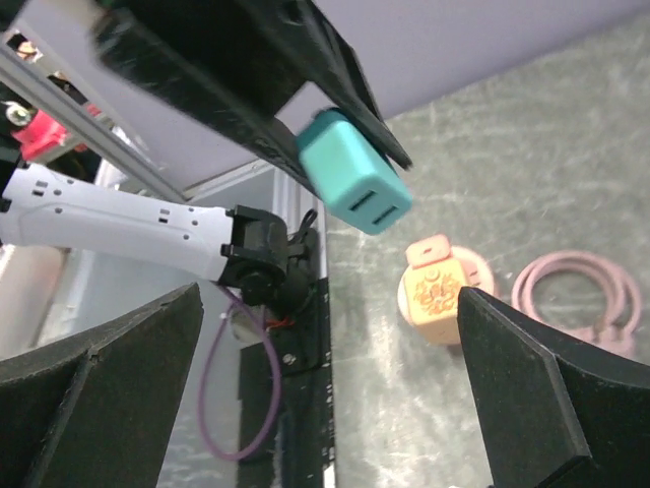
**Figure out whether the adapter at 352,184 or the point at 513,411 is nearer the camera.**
point at 513,411

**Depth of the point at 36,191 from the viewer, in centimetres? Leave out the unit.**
39.3

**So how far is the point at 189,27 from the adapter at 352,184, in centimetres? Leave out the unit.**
8.6

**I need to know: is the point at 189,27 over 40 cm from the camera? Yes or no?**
No

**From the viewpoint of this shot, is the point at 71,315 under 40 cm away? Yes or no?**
No

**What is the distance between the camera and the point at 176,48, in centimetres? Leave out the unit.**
17.1

